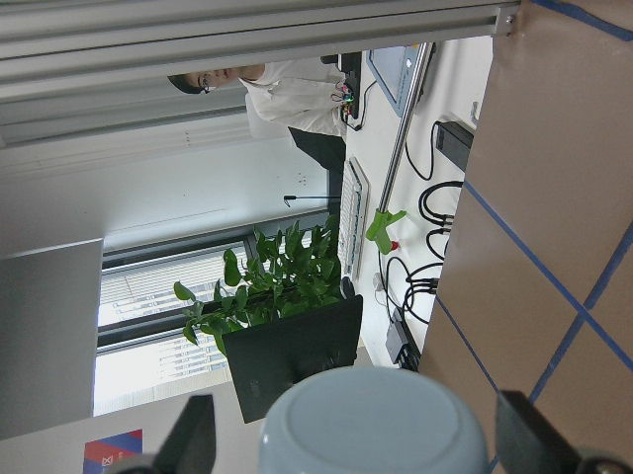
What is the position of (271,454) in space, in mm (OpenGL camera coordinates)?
(-14, -61, -126)

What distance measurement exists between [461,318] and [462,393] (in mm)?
149

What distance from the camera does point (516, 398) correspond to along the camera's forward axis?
0.449 ft

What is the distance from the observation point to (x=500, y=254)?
57.8 cm

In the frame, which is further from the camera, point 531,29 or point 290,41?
point 531,29

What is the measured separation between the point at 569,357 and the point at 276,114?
129.2 centimetres

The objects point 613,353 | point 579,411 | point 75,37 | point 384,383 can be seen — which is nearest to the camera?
point 384,383

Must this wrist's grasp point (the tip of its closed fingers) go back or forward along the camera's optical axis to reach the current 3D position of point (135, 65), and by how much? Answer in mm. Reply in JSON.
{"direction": "forward", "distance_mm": 227}

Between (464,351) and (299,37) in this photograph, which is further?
(464,351)

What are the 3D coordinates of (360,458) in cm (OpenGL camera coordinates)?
(1.0, -5.7, -11.6)

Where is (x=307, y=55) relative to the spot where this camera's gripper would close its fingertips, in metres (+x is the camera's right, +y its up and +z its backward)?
(-0.024, 0.223, -0.258)

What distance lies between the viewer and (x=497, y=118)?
1.724 ft

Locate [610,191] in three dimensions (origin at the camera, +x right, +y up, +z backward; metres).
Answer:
(0.253, 0.038, -0.399)

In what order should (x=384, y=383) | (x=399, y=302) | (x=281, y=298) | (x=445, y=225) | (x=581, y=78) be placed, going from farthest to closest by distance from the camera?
(x=281, y=298)
(x=399, y=302)
(x=445, y=225)
(x=581, y=78)
(x=384, y=383)

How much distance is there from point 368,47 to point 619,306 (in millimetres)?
332

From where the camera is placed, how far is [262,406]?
3.848 feet

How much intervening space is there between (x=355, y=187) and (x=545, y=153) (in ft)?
2.57

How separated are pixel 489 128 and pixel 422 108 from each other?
0.31 m

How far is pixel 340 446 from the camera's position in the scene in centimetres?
11.8

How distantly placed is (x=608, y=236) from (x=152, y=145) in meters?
3.37

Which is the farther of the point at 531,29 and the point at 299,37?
the point at 531,29

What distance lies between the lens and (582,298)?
458 millimetres

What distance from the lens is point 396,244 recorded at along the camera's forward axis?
1100mm

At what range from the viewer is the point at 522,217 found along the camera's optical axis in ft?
1.71

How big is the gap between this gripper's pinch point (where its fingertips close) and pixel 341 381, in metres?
0.02

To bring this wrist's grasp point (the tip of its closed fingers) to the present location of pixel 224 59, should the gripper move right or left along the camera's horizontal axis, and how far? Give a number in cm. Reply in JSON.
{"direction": "left", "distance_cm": 9.6}

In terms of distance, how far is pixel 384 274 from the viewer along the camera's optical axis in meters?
1.23
